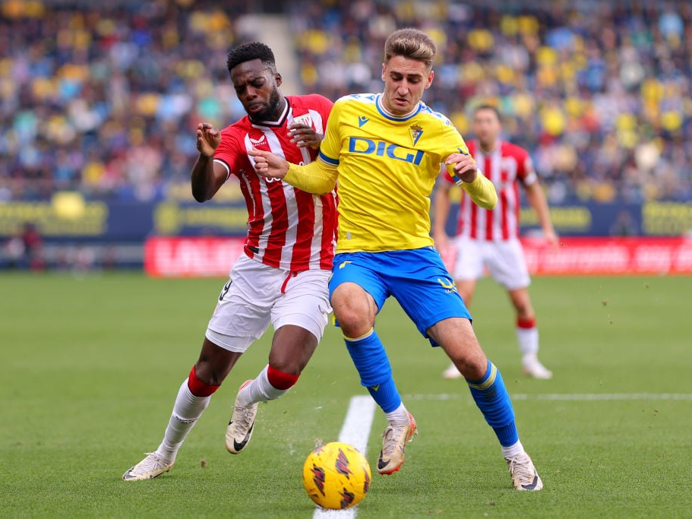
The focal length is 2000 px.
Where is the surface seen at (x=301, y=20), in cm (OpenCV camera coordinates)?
(-145, -785, 6580)

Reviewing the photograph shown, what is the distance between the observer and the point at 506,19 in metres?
67.2

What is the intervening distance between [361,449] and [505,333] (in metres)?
14.7

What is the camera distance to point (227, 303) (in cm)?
1148

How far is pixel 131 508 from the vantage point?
9689 millimetres

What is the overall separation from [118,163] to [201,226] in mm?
4734

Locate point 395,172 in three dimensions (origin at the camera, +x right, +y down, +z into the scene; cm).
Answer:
(26, -46, 1067)

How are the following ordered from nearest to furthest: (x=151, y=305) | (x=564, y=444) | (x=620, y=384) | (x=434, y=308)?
(x=434, y=308), (x=564, y=444), (x=620, y=384), (x=151, y=305)

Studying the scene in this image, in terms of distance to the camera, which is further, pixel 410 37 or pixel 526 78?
pixel 526 78

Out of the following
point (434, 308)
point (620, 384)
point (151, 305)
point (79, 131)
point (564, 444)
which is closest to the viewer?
point (434, 308)

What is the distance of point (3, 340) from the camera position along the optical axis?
2605 centimetres

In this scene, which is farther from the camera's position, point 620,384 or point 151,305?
point 151,305

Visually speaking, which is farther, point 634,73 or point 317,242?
point 634,73

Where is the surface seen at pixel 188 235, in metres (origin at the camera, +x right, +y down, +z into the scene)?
(-4.06, -0.63, 51.57)

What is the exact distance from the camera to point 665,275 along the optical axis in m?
48.8

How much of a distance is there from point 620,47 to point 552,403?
1964 inches

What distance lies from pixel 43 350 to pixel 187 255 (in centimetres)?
2621

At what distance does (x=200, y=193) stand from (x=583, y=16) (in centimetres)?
5800

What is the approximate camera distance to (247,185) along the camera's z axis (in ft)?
38.3

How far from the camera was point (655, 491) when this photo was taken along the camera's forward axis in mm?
10206

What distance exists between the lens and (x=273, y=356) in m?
10.9

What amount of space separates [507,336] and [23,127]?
31.9 meters

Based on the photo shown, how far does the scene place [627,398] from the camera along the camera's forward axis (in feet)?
54.6
